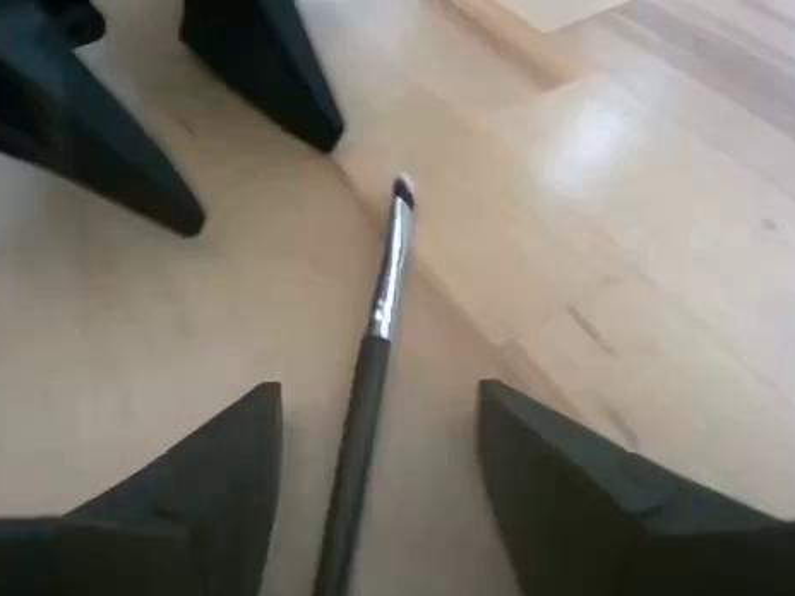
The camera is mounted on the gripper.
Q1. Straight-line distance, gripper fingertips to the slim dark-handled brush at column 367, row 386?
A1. 10 millimetres

